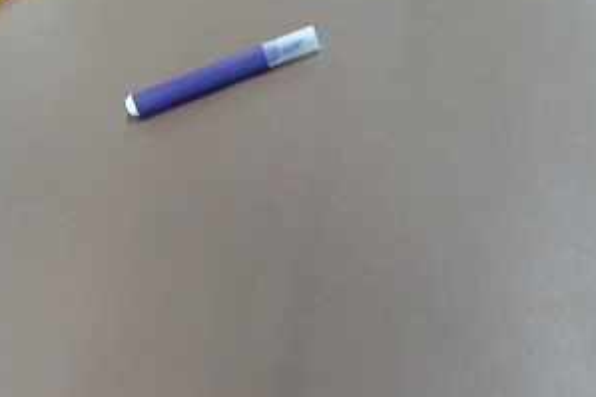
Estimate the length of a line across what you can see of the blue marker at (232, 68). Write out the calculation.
Physical span ~ 13.0 cm
Opposite edges: (128, 109), (316, 36)
Span in the image = sqrt((316 - 128)**2 + (109 - 36)**2) = 202 px
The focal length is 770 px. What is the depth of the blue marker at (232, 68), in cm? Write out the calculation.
Depth = focal length * physical span / span in the image = 770 * 13.0 / 202 = 49.6 cm
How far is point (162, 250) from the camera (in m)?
0.45
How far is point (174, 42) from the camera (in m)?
0.54
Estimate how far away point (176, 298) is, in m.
0.43
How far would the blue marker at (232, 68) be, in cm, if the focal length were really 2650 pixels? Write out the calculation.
Depth = focal length * physical span / span in the image = 2650 * 13.0 / 202 = 170.5 cm
